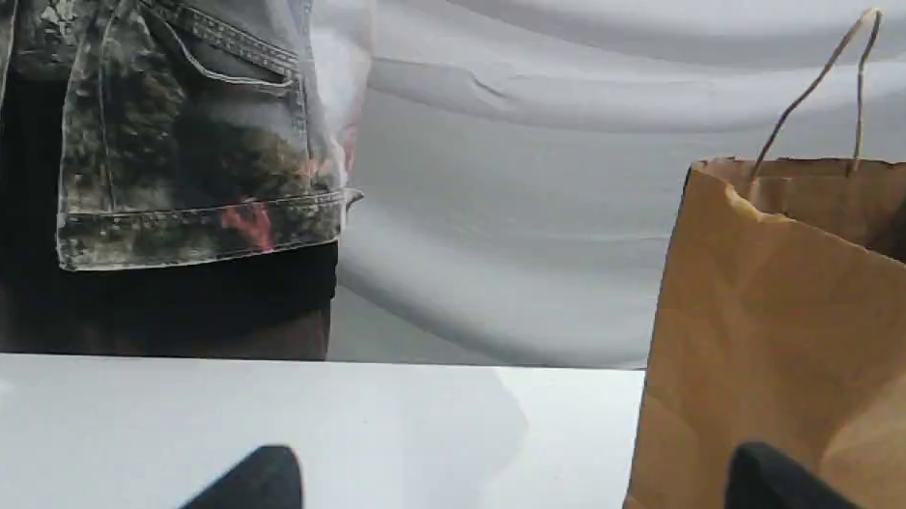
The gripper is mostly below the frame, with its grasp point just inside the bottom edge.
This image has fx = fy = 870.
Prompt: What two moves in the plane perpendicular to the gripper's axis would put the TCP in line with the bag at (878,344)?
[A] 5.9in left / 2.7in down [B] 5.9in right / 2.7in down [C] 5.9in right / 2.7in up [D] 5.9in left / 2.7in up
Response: B

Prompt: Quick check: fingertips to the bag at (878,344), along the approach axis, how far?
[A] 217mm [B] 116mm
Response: A

